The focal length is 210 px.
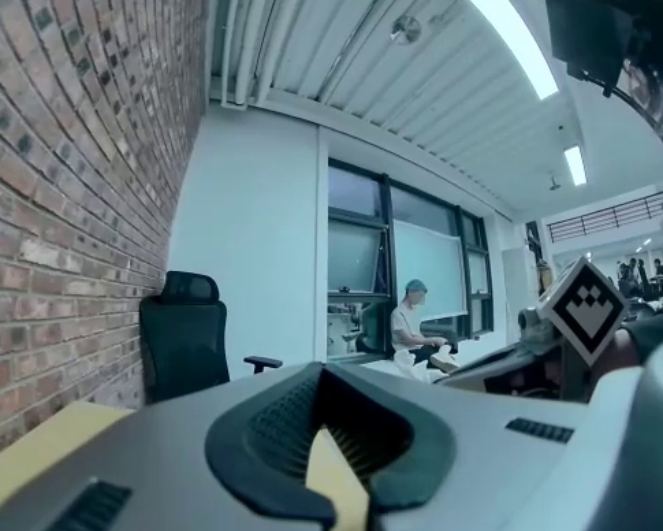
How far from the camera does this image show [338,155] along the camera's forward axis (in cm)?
217.3

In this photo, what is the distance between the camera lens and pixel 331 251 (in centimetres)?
212.0

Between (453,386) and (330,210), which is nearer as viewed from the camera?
(453,386)

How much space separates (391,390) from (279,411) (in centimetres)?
4.6

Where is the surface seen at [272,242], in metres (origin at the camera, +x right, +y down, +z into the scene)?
(-0.425, -0.165, 1.451)

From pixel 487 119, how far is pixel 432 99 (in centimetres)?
74.5

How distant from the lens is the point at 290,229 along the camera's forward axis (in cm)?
152.8

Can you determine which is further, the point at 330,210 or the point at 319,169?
the point at 330,210

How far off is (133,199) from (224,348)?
36.83 inches

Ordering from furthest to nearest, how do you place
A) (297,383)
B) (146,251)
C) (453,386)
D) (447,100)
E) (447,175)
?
1. (447,175)
2. (447,100)
3. (146,251)
4. (453,386)
5. (297,383)

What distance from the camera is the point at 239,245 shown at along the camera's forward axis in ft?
4.400

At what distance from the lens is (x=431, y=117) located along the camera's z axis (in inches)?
72.58

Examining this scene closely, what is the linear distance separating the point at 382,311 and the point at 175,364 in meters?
2.032

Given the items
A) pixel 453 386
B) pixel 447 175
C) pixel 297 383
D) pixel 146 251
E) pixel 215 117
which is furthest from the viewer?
pixel 447 175

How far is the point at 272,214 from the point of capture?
4.860 ft

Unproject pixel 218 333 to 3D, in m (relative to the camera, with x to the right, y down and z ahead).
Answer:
(-0.672, 0.406, 1.095)

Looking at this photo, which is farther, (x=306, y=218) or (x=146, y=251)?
(x=306, y=218)

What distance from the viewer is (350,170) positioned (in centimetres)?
233.6

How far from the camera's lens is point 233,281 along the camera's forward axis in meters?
1.286

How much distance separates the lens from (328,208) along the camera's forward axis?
6.638 feet

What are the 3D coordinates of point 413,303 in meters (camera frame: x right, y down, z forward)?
(0.854, 0.390, 2.059)

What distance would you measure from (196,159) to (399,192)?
241.3 cm

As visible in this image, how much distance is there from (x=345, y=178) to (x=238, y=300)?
179.3 cm
